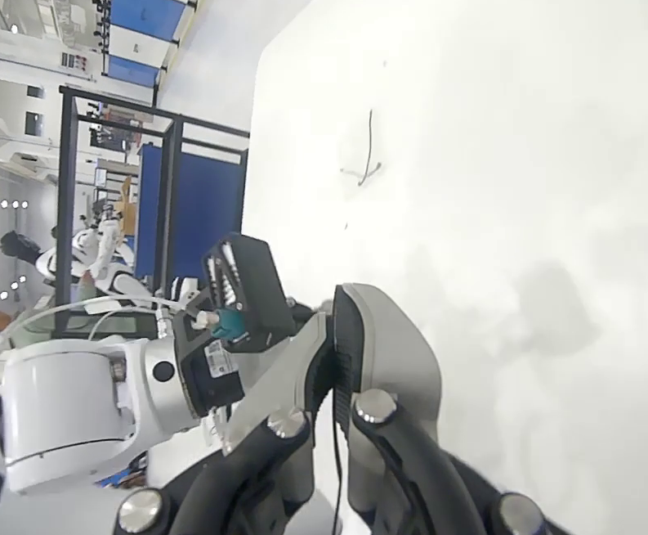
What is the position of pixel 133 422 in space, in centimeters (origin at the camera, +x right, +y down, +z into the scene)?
(-13.8, 11.3, 27.2)

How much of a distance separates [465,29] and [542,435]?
14.86 inches

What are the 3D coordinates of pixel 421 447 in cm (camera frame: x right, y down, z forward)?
(2.0, 3.6, 7.6)

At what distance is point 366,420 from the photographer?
0.082 meters

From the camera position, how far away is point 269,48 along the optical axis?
889mm

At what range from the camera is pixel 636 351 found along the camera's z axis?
0.795 ft

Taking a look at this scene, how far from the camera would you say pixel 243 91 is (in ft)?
9.861

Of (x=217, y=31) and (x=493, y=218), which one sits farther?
(x=217, y=31)

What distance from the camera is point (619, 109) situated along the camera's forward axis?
0.899 ft

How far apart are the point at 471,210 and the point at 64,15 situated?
667.9cm

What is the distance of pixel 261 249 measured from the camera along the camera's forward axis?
24.3 centimetres

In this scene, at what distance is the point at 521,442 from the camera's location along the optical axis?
0.976ft

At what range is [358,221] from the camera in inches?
20.75

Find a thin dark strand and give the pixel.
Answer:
[338,463]

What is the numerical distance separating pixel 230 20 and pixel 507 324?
154.83 inches

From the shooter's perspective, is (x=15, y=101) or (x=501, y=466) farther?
(x=15, y=101)

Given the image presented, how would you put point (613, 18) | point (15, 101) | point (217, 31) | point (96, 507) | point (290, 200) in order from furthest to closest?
point (15, 101) → point (217, 31) → point (290, 200) → point (96, 507) → point (613, 18)

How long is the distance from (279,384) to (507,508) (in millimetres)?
55
